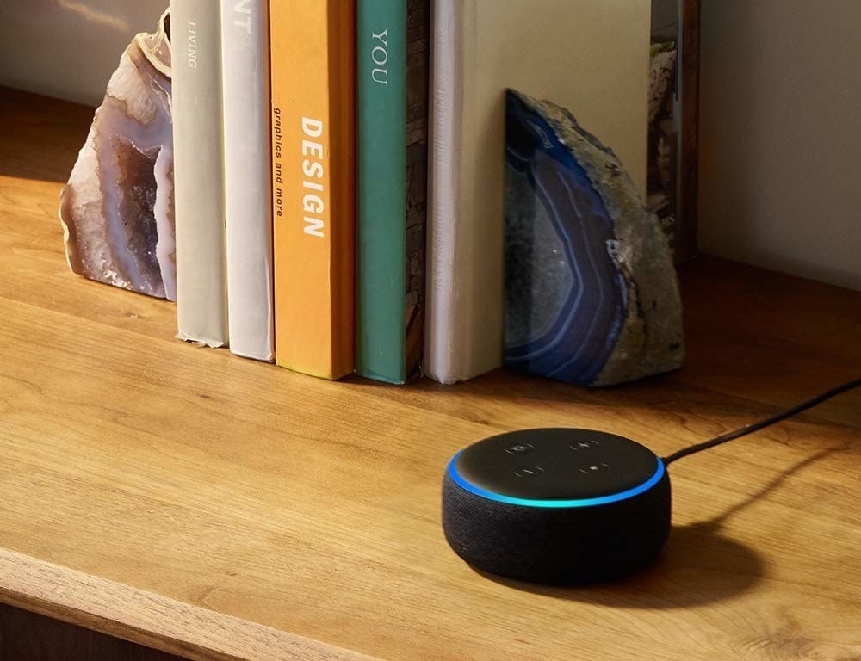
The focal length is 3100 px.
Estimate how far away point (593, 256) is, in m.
1.588
